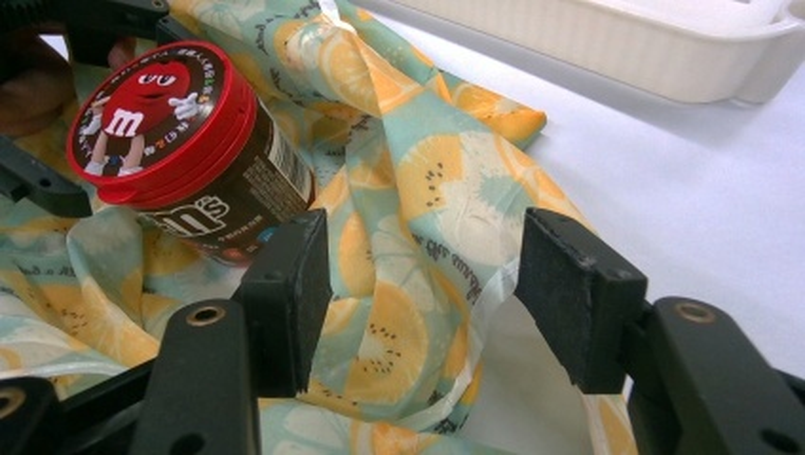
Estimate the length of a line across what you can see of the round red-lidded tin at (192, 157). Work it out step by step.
Physical span ≈ 5.6 cm
Edge pixels: (135, 210), (255, 99)
Apparent span = √((255 − 135)² + (210 − 99)²) = 163 px
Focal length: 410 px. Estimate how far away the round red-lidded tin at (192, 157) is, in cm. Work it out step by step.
Distance from the camera = focal length × physical span ÷ apparent span = 410 × 5.6 ÷ 163 = 14.1 cm
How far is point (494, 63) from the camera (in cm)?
21.3
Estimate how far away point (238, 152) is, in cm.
14.3
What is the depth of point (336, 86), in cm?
16.1
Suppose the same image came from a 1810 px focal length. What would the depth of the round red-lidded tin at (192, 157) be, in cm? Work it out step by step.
Distance from the camera = focal length × physical span ÷ apparent span = 1810 × 5.6 ÷ 163 = 62.2 cm
